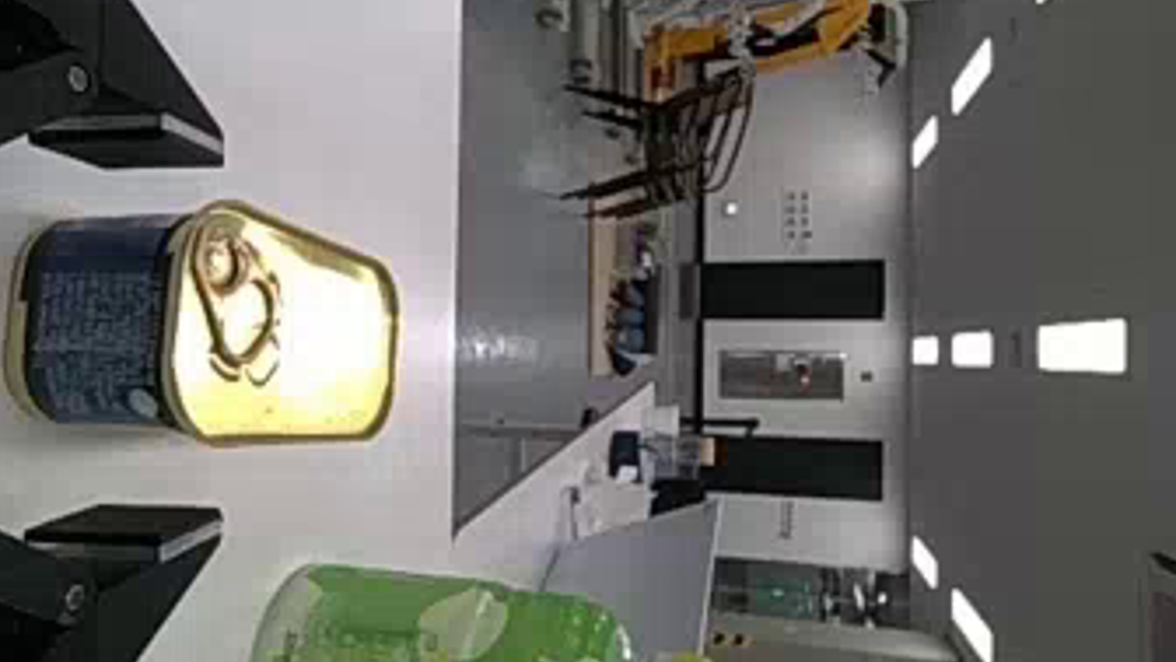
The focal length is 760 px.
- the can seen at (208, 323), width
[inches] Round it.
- 2in.
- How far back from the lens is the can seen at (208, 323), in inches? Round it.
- 7in.
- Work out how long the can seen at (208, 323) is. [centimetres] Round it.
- 10cm.
